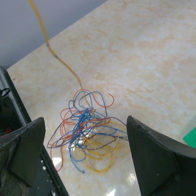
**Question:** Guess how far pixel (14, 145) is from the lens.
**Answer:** approximately 8.4 cm

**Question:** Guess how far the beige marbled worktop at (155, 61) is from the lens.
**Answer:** approximately 47.0 cm

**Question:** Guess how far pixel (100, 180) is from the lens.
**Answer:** approximately 33.8 cm

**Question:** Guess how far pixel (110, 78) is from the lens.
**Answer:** approximately 47.6 cm

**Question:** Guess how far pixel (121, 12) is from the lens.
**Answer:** approximately 64.0 cm

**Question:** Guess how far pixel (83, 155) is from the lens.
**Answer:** approximately 37.4 cm

